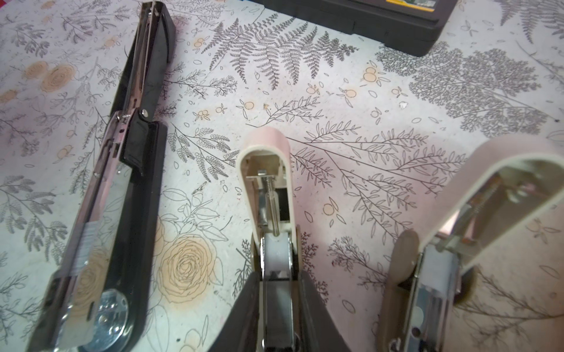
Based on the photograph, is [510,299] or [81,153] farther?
[81,153]

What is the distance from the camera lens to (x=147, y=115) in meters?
0.16

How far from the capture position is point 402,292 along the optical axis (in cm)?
10.0

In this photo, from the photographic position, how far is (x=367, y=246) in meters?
0.12

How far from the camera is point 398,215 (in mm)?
127

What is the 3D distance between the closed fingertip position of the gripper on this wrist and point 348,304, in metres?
0.05

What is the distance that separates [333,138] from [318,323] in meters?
0.12

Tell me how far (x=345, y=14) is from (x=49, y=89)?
31.9 centimetres

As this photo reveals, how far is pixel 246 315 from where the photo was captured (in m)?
0.07

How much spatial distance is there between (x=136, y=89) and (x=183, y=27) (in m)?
0.12

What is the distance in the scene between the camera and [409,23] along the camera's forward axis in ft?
0.53

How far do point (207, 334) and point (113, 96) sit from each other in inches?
8.73

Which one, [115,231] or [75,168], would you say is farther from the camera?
[75,168]

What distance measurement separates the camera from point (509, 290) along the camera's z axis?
10.6 cm

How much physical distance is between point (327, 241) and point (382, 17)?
180 mm

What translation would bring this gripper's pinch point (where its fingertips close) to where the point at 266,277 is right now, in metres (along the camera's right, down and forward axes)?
(-0.005, 0.000, 0.006)

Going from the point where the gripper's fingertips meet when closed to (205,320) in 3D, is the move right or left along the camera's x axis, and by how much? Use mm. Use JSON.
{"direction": "left", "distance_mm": 42}

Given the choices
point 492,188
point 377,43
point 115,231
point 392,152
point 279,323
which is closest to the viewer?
point 492,188

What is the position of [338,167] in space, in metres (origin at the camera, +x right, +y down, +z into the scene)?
(0.044, -0.003, 0.144)

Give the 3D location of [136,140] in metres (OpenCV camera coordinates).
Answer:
(-0.105, -0.021, 0.146)

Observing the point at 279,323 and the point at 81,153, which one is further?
the point at 81,153

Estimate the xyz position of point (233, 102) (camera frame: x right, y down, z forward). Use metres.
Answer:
(-0.041, -0.058, 0.179)

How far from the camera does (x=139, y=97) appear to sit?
0.518 ft

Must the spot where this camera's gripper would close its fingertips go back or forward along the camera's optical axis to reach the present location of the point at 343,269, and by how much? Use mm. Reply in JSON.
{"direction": "forward", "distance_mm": 24}

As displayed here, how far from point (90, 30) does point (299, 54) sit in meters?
0.28

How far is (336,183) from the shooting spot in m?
0.14

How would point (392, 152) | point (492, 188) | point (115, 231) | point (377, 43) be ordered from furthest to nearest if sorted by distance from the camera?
point (377, 43), point (392, 152), point (115, 231), point (492, 188)
